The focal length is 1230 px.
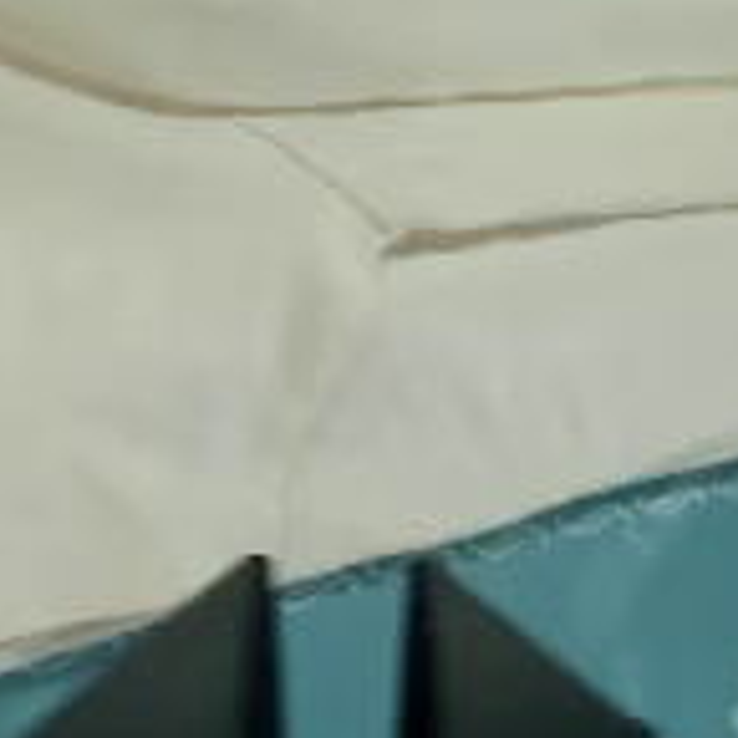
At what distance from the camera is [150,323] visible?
30.6 cm

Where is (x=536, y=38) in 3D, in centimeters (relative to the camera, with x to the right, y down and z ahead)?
(4.9, -9.7, 36.4)

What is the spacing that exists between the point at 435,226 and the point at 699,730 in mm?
208

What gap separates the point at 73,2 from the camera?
29.0 centimetres

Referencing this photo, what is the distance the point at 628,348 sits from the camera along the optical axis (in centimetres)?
39.5

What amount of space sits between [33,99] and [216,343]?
7.5 cm

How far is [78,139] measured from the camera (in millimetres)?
293

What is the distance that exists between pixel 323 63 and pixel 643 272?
0.13 metres

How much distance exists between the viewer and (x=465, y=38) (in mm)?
350

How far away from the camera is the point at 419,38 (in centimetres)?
34.2

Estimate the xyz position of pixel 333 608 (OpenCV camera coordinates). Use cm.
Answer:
(-1.0, 6.7, 34.2)

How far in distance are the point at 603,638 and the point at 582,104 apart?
171 mm

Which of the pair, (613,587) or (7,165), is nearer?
(7,165)

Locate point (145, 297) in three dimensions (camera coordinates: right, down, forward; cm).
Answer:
(-5.6, -1.8, 30.5)

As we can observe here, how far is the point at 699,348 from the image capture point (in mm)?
413

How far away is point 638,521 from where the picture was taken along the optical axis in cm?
40.4

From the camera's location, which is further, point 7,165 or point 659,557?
point 659,557

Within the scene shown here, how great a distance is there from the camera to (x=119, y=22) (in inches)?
11.66

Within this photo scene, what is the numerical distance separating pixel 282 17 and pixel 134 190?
0.06m

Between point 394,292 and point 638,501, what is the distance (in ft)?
0.39
